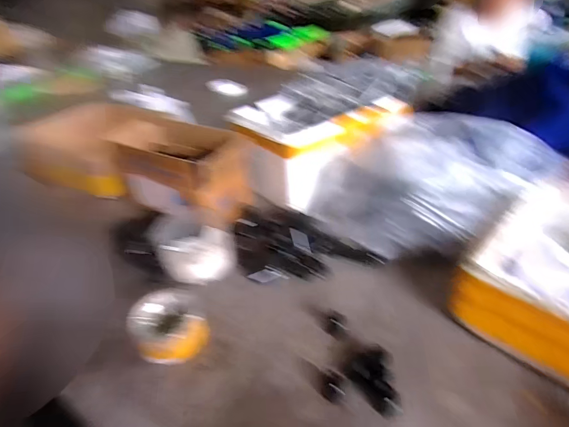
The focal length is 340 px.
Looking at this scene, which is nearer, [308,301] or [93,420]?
[93,420]

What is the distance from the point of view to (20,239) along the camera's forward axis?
2.107 feet

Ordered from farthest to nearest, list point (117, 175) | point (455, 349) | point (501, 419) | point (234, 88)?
point (234, 88), point (117, 175), point (455, 349), point (501, 419)

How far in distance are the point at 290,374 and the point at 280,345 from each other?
1.69 inches

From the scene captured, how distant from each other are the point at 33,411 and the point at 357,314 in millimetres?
677

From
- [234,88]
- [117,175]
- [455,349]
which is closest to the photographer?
[455,349]

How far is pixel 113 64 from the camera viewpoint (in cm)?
159.0

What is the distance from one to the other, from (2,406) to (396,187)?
805 mm

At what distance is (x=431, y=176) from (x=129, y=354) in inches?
19.20

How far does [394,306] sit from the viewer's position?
19.51 inches

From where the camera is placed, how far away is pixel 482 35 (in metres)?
1.410

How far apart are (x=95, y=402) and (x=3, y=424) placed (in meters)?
0.399

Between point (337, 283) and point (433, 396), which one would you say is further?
point (337, 283)

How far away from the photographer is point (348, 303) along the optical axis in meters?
0.505

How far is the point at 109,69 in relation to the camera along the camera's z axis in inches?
62.68

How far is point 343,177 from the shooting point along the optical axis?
57.4 centimetres

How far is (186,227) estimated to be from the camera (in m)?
0.597

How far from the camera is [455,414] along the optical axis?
0.374 m

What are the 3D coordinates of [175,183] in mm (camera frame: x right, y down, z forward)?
(-193, -54, 598)

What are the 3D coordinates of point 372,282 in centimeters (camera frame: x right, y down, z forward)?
(13.7, 10.7, 53.0)

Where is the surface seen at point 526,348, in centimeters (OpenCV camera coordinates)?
(27.5, 15.2, 39.0)

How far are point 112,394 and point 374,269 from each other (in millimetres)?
403

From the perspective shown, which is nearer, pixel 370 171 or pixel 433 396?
pixel 433 396
